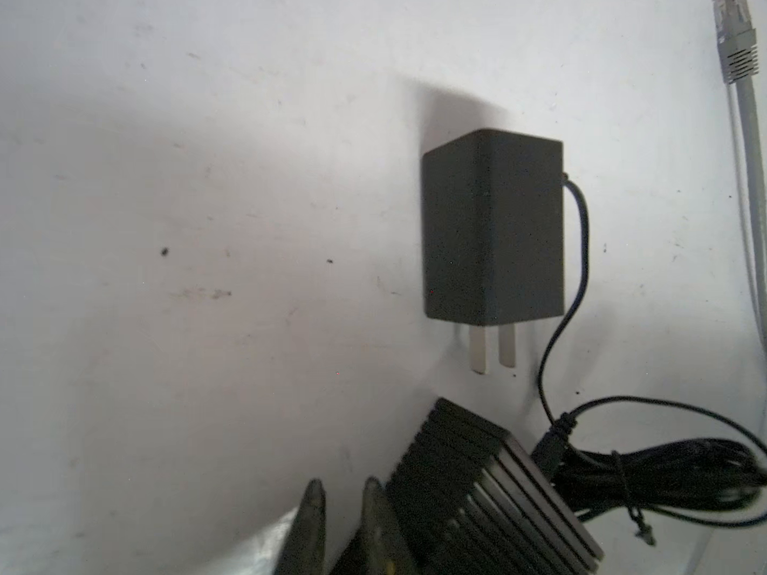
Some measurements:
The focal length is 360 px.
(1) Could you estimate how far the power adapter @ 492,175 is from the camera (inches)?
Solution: 3.7 in
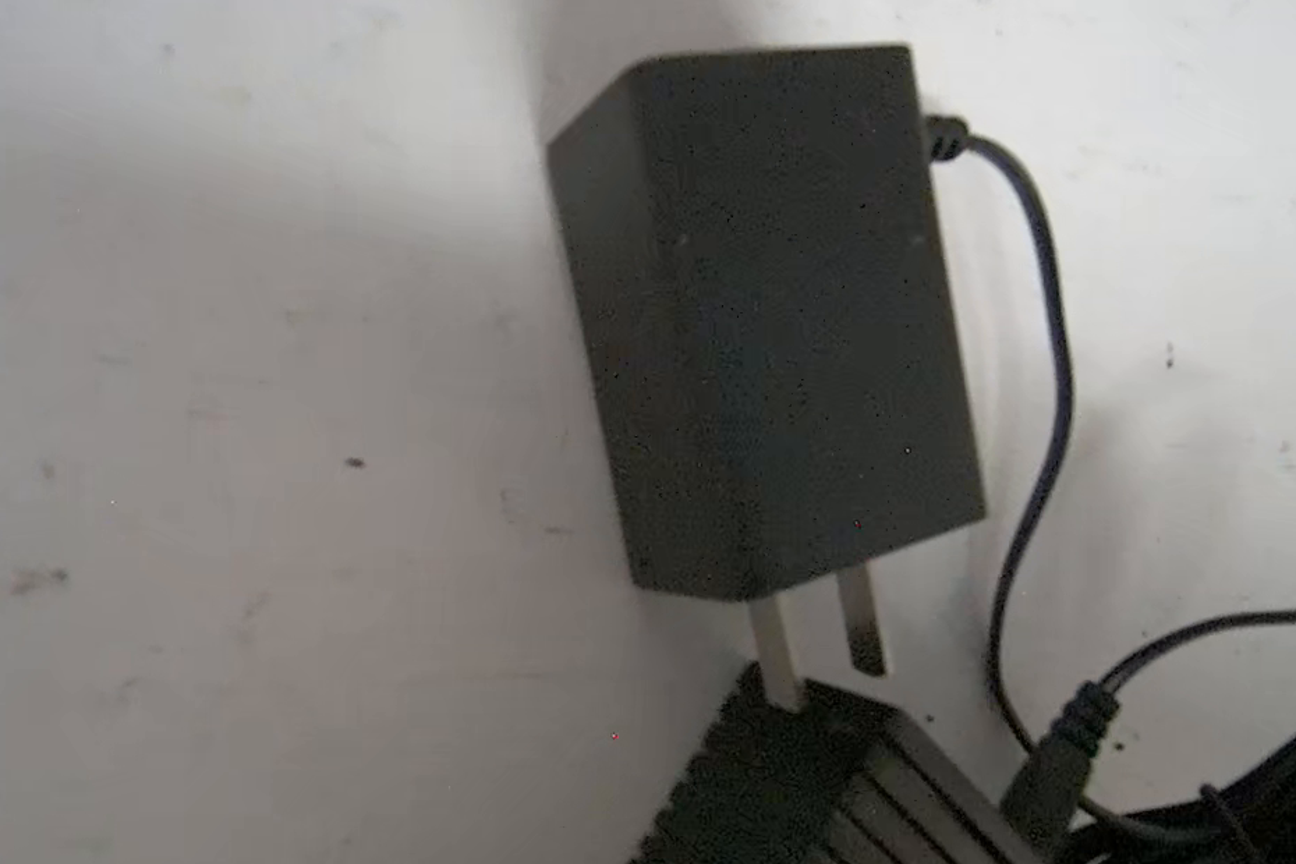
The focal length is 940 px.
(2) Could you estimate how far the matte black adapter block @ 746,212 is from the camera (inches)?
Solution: 3.6 in
